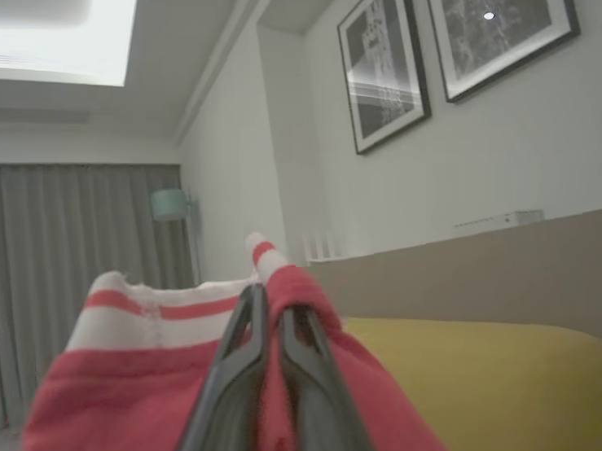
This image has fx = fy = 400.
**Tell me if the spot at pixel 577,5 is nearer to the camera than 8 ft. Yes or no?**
Yes

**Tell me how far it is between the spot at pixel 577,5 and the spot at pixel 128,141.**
Around 10.7 ft

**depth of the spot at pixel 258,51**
Around 6.8 ft

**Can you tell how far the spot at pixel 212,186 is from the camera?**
Around 9.4 ft

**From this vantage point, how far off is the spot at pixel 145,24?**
Around 7.4 ft

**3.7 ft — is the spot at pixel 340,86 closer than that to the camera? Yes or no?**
No

